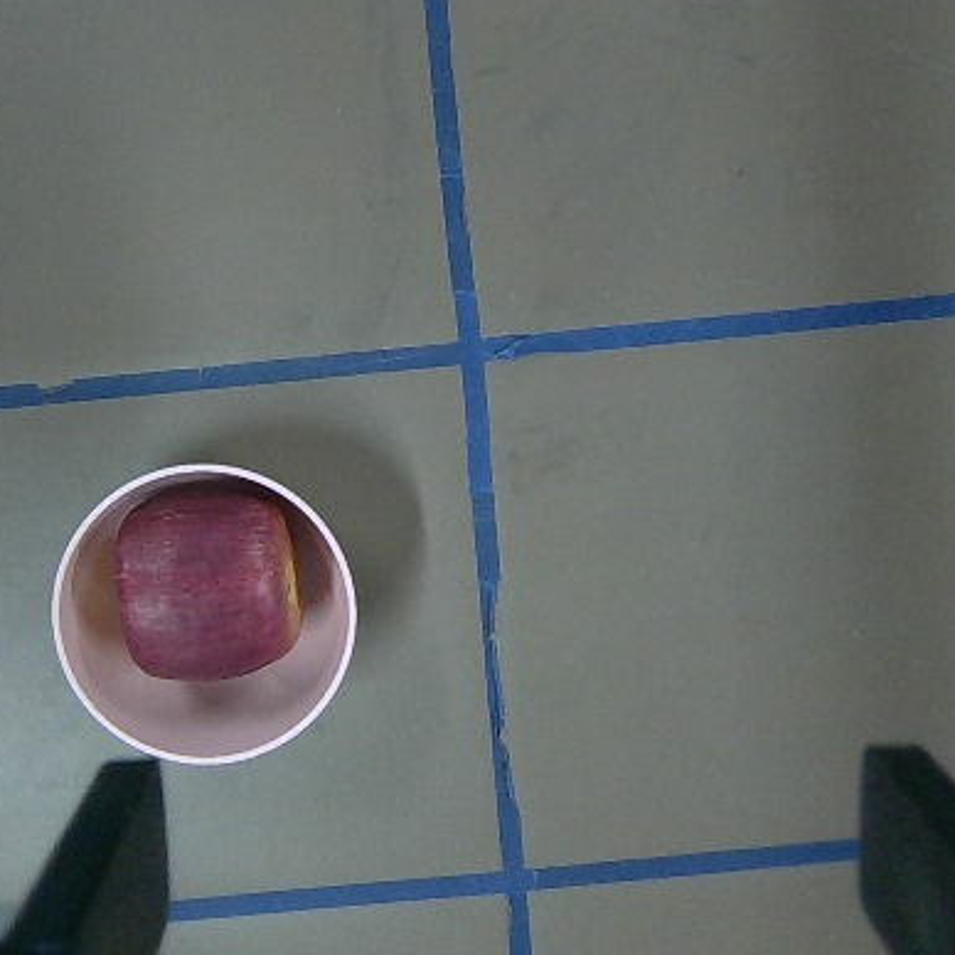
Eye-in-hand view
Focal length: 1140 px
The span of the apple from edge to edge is 0.068 meters.
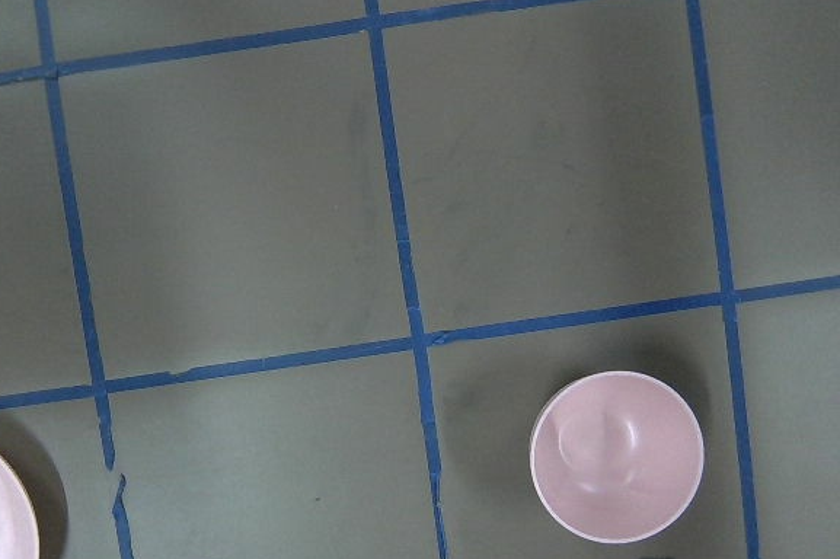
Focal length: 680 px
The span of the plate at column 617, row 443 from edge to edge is 0.118 meters.
